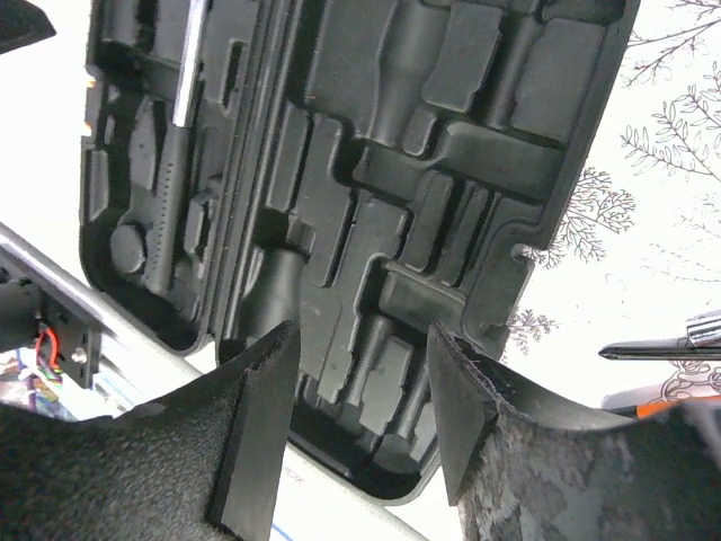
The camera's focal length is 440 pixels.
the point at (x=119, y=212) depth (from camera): 31.2 centimeters
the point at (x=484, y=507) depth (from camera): 7.7 centimeters
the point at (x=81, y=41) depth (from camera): 33.3 centimeters
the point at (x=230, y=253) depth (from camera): 24.2 centimeters
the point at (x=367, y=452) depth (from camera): 23.2 centimeters
